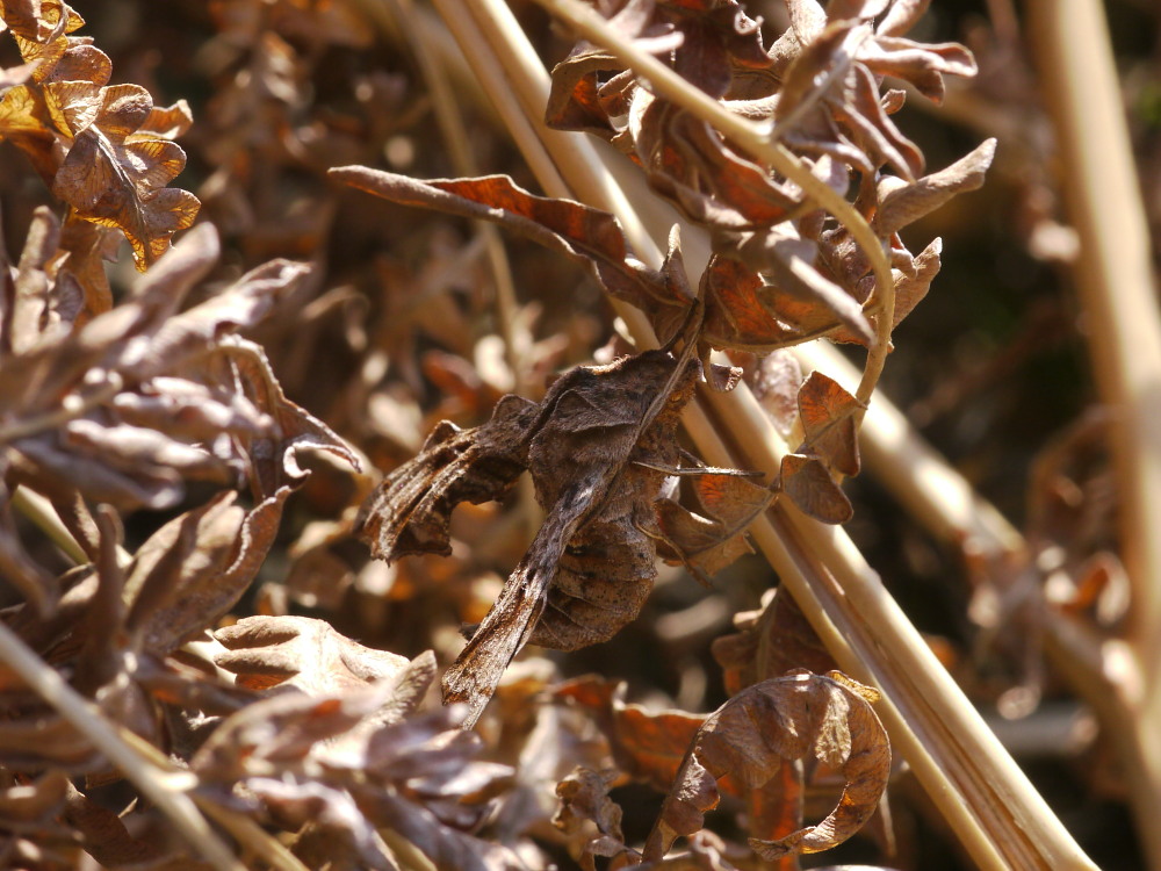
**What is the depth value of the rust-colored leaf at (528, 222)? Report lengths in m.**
0.116

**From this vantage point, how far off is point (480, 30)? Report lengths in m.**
0.128

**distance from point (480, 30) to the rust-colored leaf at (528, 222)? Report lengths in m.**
0.021

